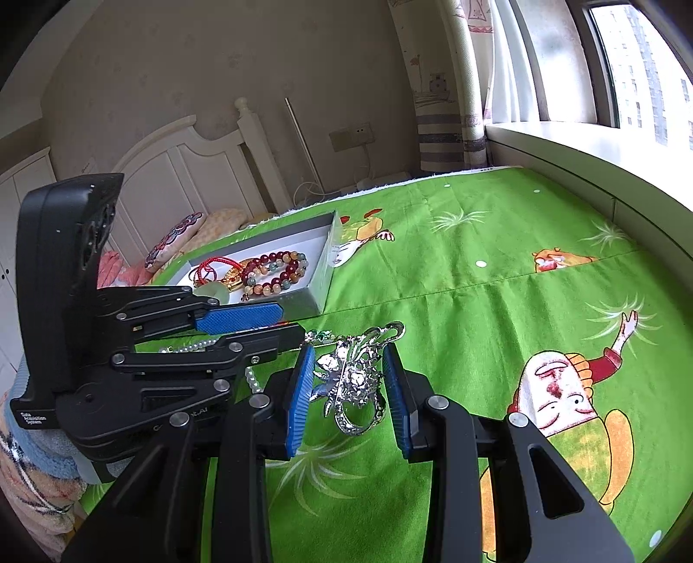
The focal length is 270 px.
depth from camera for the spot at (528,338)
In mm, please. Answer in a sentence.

The distance between the lens and the spot at (528,338) is 142 mm.

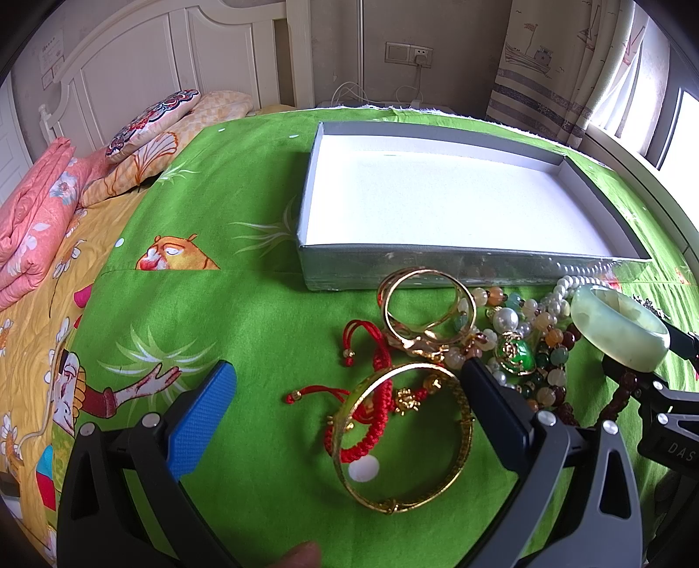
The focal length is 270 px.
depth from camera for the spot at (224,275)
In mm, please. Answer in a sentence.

The distance between the lens and the spot at (224,275) is 145 mm.

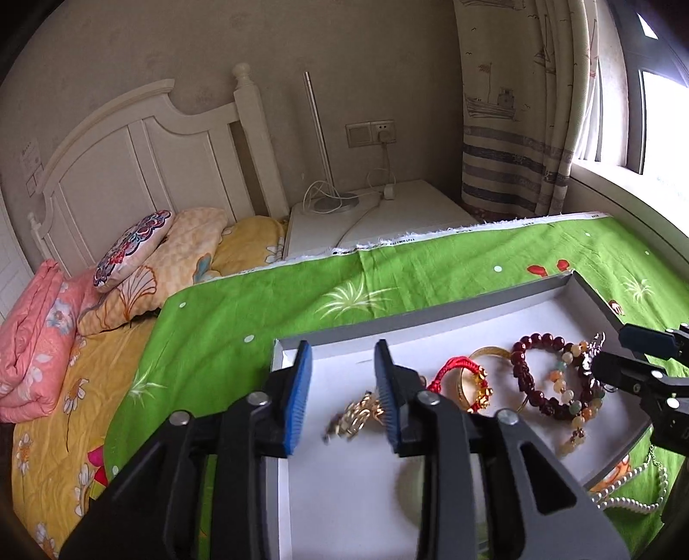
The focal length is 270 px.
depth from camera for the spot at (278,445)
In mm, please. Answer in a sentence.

The distance between the lens and the spot at (278,445) is 63 mm.

